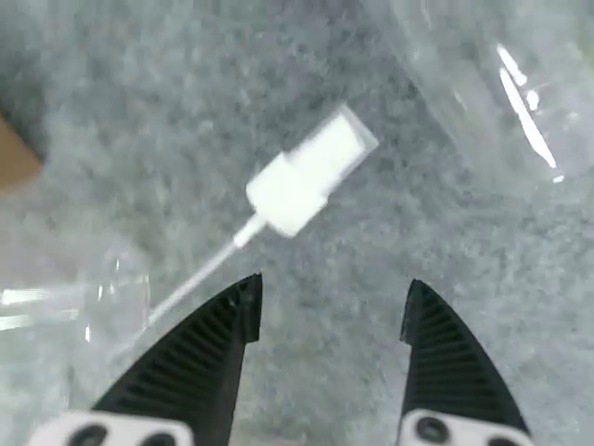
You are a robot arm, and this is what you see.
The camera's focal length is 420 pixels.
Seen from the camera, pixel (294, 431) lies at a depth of 7.8in.
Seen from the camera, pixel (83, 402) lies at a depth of 7.8in.
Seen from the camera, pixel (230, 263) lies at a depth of 6.5in.
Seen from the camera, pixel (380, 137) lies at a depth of 5.6in.
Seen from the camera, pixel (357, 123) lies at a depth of 5.5in.
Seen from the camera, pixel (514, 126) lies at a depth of 5.5in.
